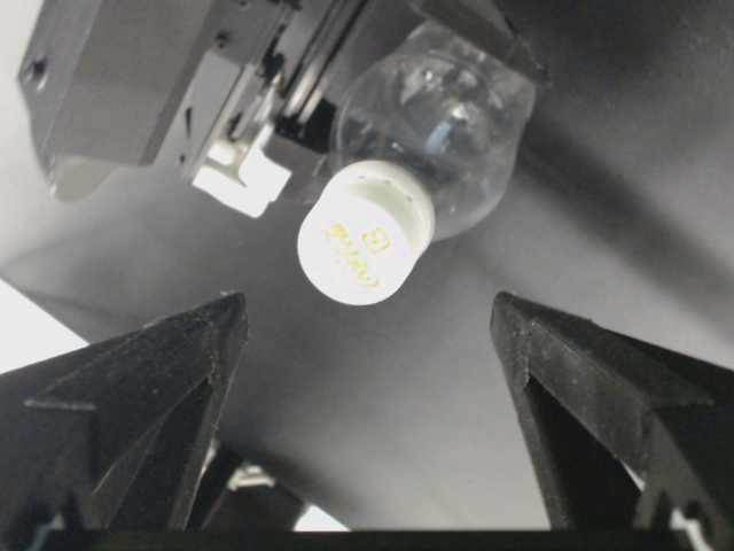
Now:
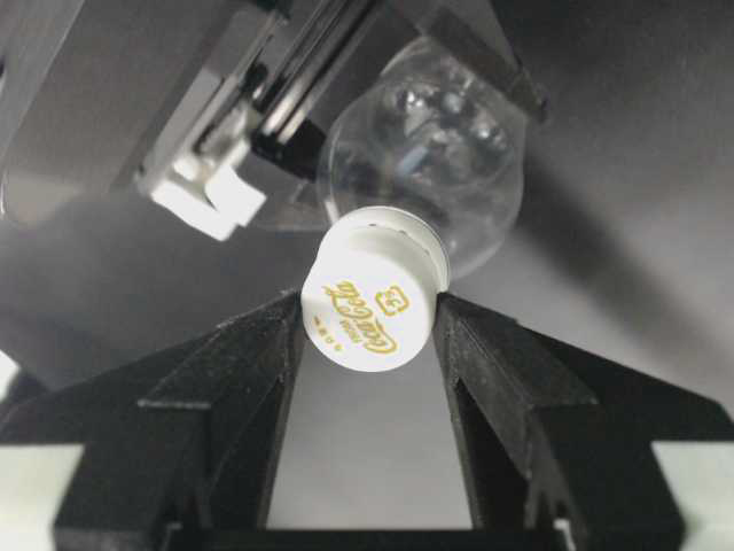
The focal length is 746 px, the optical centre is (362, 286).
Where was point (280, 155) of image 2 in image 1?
[301, 134]
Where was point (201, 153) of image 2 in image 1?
[234, 140]
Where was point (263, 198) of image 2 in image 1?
[288, 174]
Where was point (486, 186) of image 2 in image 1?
[479, 145]
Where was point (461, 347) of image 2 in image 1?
on the gripper
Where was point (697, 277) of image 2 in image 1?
[723, 232]
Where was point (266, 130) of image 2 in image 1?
[288, 112]
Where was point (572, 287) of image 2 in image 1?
[600, 249]
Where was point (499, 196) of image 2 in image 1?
[492, 154]
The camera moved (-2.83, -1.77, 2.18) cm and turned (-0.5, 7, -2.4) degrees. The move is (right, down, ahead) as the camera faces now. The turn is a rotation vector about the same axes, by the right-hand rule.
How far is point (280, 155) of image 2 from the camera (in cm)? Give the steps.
Same point in image 1: (301, 134)
Lens distortion: small
Without the rotation = (301, 134) rotated by (0.5, -7, 2.4) degrees = (214, 120)
Shift in x = 214 - 280 = -66 px
Pixels from centre = 214 - 362 = -148 px
Depth = (focal length · move right - pixels from centre · move ahead) / shift = (746 · (-2.83) - (-148) · 2.18) / (-66) = (-2111.18 - (-322.64)) / (-66) = -1788.54 / (-66) = 27.1 cm
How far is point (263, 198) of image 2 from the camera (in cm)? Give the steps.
Same point in image 1: (288, 174)
Lens distortion: small
Without the rotation = (288, 174) rotated by (0.5, -7, 2.4) degrees = (199, 160)
Shift in x = 199 - 263 = -64 px
Pixels from centre = 199 - 362 = -163 px
Depth = (focal length · move right - pixels from centre · move ahead) / shift = (746 · (-2.83) - (-163) · 2.18) / (-64) = (-2111.18 - (-355.34)) / (-64) = -1755.84 / (-64) = 27.4 cm
